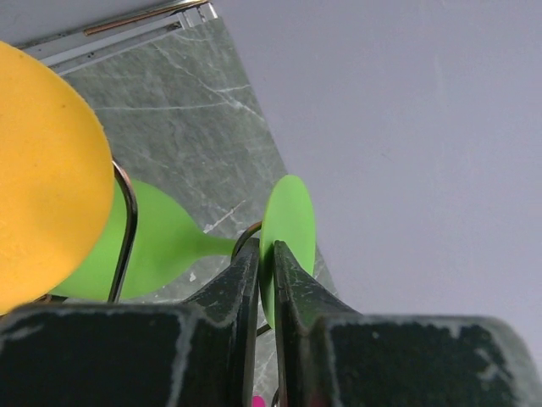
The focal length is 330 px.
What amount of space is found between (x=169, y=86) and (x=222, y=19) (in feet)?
0.506

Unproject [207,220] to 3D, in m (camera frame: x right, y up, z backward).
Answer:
(-0.100, -0.024, -0.533)

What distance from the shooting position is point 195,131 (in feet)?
1.667

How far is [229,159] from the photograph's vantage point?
1.827 feet

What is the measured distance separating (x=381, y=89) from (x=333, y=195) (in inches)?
8.88

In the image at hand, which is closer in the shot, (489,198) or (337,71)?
(489,198)

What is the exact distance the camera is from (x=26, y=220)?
9.5 centimetres

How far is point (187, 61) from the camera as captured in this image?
49.3 centimetres

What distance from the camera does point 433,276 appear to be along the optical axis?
0.560 metres

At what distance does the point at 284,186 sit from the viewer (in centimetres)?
17.0

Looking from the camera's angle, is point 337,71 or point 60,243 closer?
point 60,243

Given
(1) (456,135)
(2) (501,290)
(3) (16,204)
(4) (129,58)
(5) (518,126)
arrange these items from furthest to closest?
1. (2) (501,290)
2. (4) (129,58)
3. (1) (456,135)
4. (5) (518,126)
5. (3) (16,204)

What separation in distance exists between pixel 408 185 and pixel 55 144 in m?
0.475

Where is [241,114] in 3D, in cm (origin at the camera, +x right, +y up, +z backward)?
(-4.9, 15.7, -56.9)

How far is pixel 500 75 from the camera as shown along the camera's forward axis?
13.20 inches

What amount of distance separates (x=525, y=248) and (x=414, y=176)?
6.44 inches

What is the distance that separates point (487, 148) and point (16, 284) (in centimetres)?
44.7

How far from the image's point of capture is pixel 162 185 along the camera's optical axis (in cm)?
47.5

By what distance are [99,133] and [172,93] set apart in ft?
1.344

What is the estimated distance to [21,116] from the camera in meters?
0.091

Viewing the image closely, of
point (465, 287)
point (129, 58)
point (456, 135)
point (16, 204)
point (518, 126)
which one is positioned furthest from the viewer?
point (465, 287)

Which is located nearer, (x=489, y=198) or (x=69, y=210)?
(x=69, y=210)

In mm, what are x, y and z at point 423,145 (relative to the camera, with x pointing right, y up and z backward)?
(204, 80, -437)
